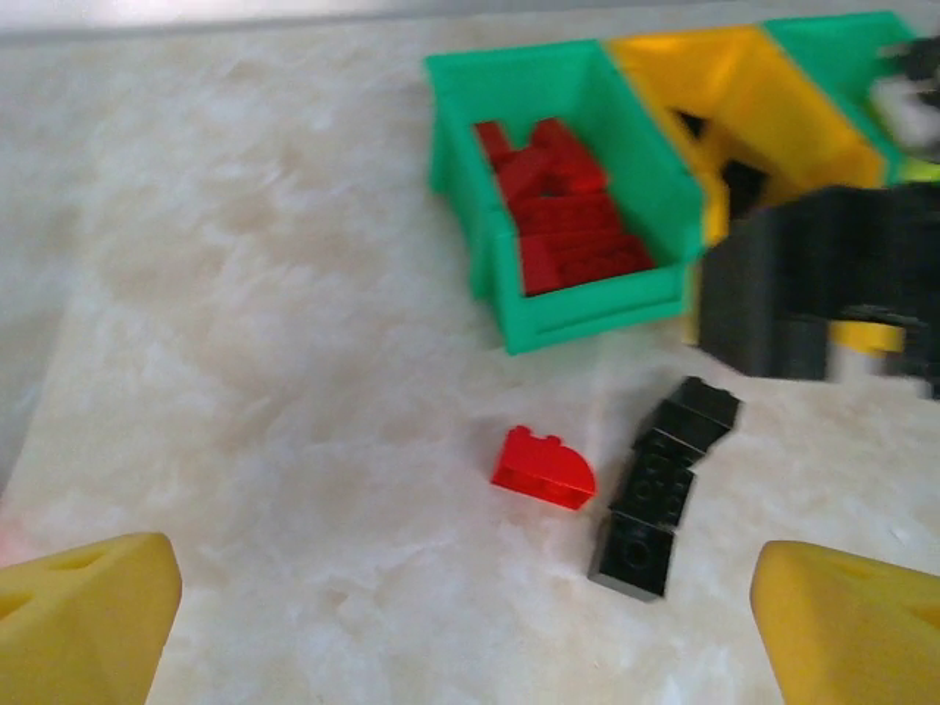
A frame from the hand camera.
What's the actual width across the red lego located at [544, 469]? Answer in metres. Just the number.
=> 0.046
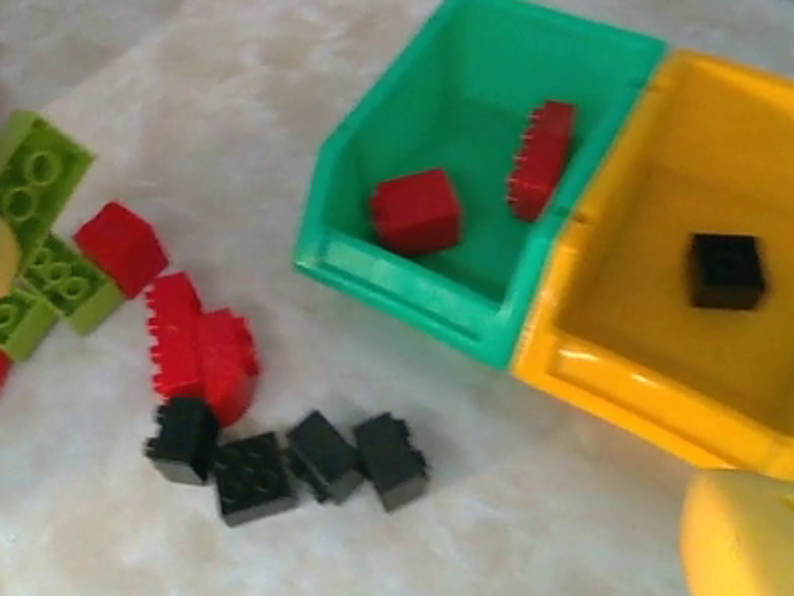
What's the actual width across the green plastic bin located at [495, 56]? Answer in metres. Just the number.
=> 0.116
